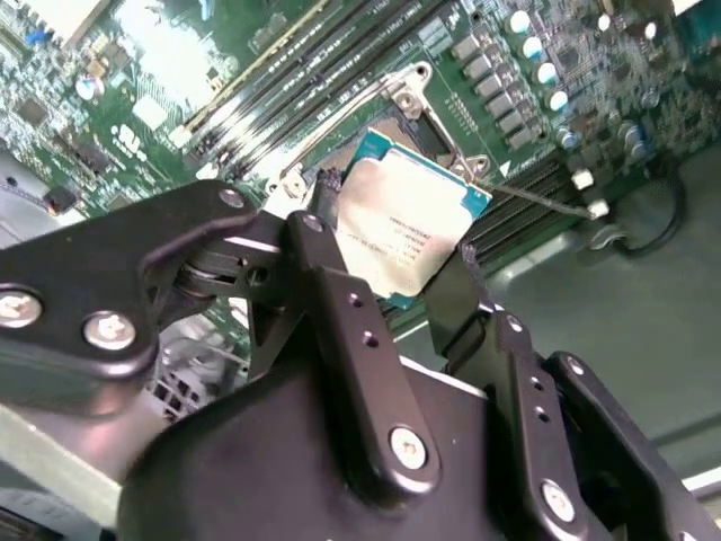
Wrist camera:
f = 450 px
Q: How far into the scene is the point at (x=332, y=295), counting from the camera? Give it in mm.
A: Estimated at 87mm.
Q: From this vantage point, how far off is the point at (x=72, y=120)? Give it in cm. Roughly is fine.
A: 22cm or so.
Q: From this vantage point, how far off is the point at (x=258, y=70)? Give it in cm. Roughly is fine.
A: Close to 20cm.
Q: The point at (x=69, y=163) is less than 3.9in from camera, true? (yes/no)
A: No.
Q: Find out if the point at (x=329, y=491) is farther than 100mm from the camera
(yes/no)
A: No.
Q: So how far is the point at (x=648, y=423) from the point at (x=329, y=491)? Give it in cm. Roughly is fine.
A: That's roughly 15cm.
